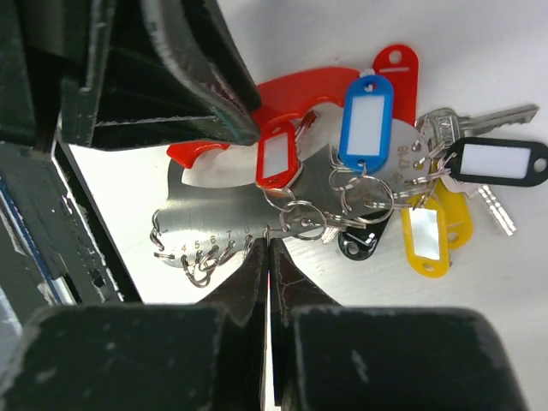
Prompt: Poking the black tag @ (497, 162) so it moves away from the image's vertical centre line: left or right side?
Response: left

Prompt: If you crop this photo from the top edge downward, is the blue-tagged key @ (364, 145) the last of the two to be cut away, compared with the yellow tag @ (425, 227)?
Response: no

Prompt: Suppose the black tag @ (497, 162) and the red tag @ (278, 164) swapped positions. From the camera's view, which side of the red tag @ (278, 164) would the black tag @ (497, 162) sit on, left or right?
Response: left

